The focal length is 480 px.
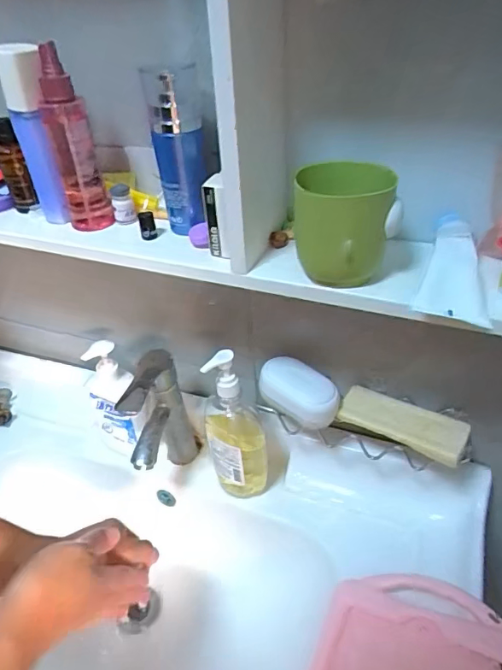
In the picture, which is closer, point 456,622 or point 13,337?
point 456,622

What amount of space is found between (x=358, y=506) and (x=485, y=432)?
182mm

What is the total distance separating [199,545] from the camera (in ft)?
2.221

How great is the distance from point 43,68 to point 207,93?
0.143 metres

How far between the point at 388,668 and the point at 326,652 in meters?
0.062

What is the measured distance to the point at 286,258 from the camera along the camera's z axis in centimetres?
43.3

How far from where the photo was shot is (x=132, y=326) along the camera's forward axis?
2.239 ft

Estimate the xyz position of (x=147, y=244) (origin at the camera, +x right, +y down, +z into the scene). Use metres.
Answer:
(-0.101, -0.088, 0.469)

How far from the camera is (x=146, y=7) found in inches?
16.84

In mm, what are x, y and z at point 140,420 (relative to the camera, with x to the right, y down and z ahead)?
(-153, 118, 667)

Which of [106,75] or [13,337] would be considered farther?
[13,337]

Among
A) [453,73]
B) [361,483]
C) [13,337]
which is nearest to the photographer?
[453,73]

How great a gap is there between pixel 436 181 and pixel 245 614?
1.884ft

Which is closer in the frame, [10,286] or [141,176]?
[141,176]

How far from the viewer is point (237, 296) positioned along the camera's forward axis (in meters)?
0.606

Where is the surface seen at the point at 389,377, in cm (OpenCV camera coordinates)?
(16.2, 4.9, 56.3)

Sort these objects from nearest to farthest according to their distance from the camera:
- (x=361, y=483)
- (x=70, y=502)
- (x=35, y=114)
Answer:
(x=35, y=114) → (x=361, y=483) → (x=70, y=502)

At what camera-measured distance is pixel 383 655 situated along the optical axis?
0.475 meters

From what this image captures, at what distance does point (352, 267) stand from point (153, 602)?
572 mm

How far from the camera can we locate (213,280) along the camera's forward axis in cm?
42.4

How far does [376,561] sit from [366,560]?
0.012 meters

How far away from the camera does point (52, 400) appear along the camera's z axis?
30.97 inches

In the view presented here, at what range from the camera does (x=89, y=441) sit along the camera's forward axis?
73.3 centimetres
